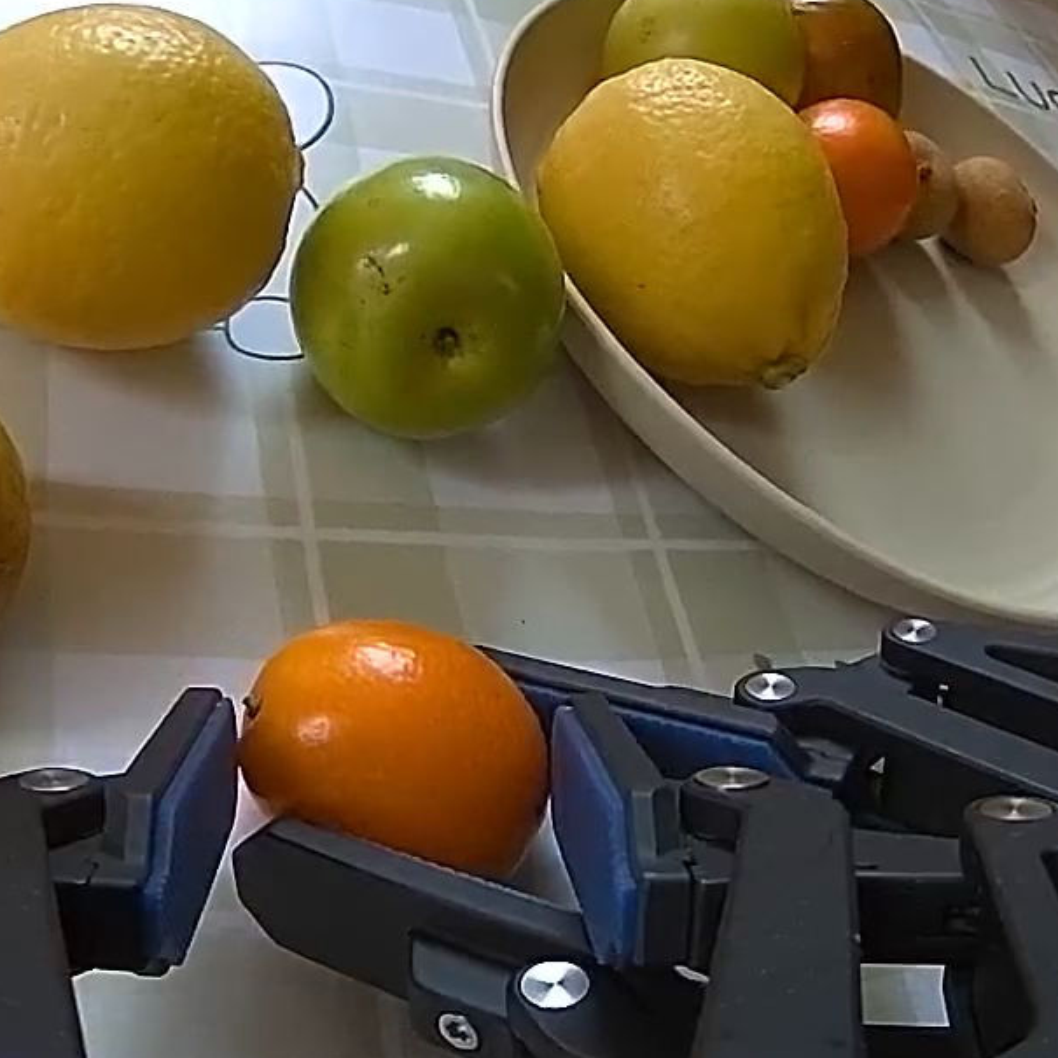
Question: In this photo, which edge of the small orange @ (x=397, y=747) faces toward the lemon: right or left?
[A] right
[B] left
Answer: [B] left

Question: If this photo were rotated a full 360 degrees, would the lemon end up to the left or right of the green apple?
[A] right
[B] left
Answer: [B] left

